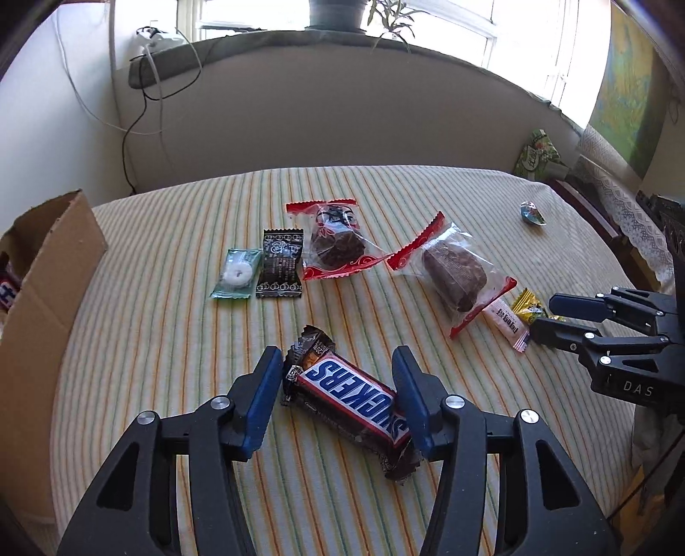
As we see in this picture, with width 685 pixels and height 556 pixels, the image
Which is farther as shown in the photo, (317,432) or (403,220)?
(403,220)

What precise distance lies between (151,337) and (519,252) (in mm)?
306

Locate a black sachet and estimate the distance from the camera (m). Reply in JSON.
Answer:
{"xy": [280, 270], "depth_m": 0.161}

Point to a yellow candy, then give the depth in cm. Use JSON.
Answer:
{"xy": [529, 306], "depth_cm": 16.1}

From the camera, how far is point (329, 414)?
0.329 ft

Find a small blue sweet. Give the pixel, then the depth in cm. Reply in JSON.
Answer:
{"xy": [533, 214], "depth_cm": 23.5}

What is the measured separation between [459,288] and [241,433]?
5.13 inches

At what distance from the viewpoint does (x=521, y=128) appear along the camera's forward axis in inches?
23.42

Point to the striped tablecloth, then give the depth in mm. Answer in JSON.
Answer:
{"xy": [171, 342], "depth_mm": 129}

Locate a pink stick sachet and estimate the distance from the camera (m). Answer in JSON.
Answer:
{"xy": [507, 327], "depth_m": 0.150}

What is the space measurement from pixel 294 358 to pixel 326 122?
1.836ft

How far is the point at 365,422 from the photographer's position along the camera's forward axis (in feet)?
0.30

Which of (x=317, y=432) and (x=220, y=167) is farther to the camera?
(x=220, y=167)

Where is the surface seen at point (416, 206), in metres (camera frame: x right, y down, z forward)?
(0.075, -0.074, 0.236)

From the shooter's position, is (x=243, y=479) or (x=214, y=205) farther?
(x=214, y=205)

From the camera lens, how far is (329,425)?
0.363 ft

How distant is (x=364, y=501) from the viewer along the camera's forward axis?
0.09m

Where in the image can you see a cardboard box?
(51, 300)

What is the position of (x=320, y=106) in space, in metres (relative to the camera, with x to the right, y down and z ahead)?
(-0.038, -0.386, 0.478)

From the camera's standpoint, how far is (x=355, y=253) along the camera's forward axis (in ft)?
0.51

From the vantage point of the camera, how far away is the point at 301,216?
197 millimetres

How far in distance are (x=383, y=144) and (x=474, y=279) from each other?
562 mm

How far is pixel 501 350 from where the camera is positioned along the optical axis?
0.14 meters
